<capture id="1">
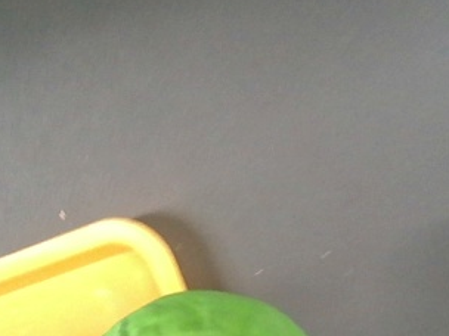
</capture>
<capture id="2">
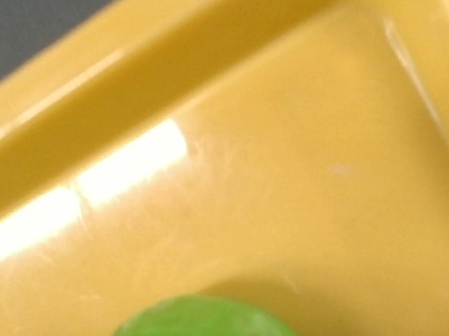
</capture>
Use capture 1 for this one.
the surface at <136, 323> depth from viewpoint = 137mm.
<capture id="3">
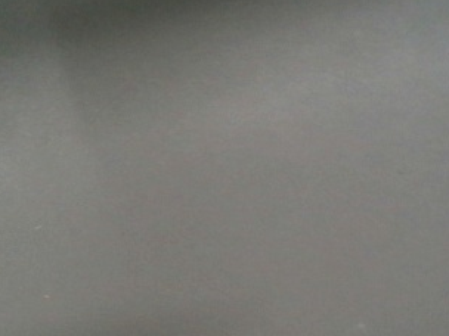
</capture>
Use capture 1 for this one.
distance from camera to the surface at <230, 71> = 340mm.
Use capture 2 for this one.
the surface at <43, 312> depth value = 190mm.
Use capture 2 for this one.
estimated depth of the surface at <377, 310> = 170mm.
